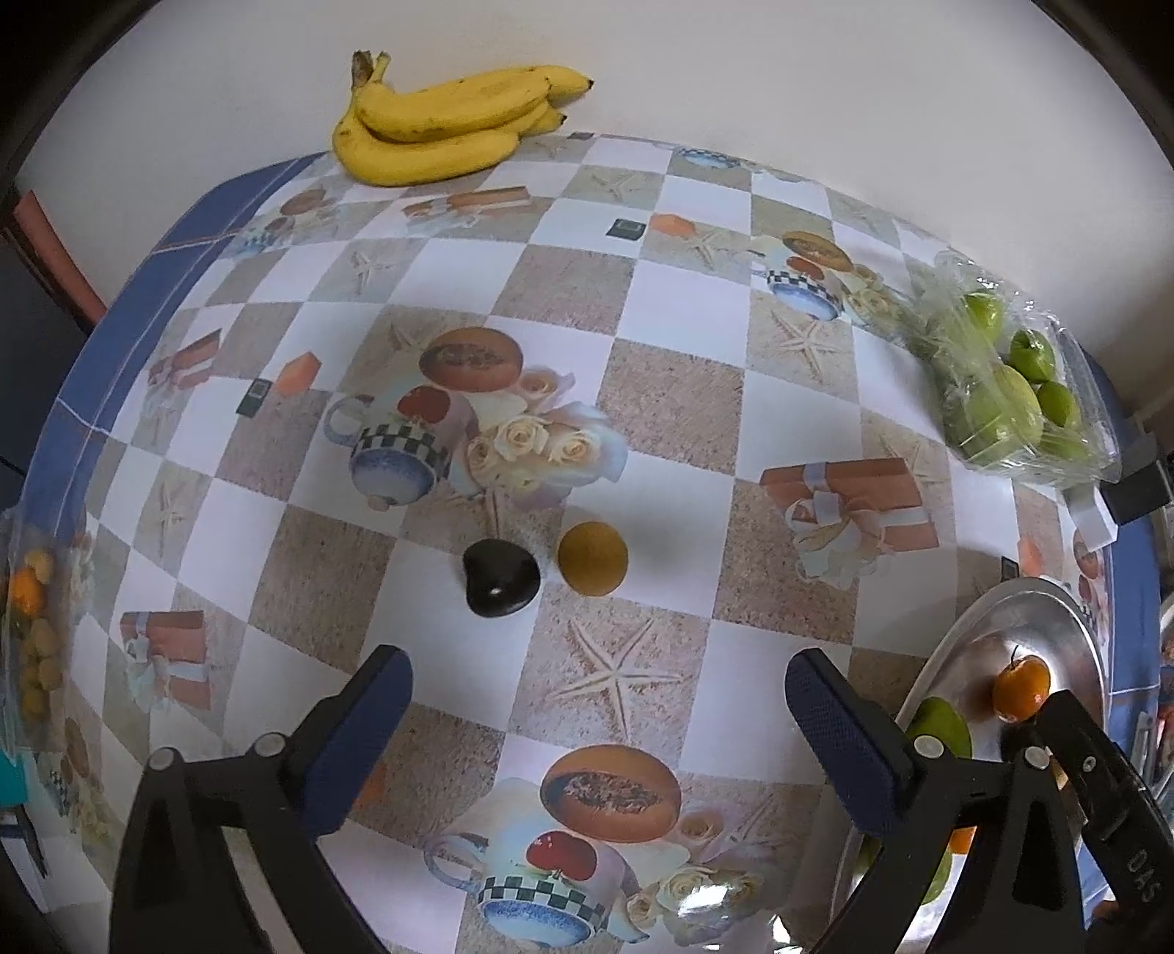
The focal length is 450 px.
- the dark cherry measured width (centimetres): 2.7
- estimated depth of the dark cherry (centimetres): 15.1
- the small brown-yellow round fruit depth estimate (centimetres): 16.0
